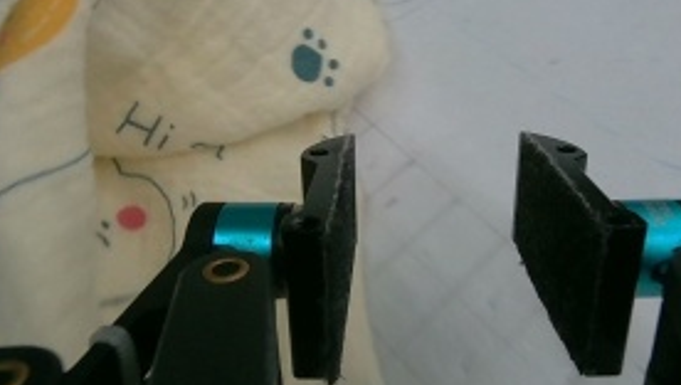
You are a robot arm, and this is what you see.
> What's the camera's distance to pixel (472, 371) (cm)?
Estimated at 14.3 cm.
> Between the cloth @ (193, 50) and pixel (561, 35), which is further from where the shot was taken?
Pixel (561, 35), I'd say.
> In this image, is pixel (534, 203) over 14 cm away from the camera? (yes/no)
No
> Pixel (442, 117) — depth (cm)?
It's 18.3 cm away.
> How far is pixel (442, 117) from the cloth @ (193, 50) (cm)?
I get 8.4 cm.
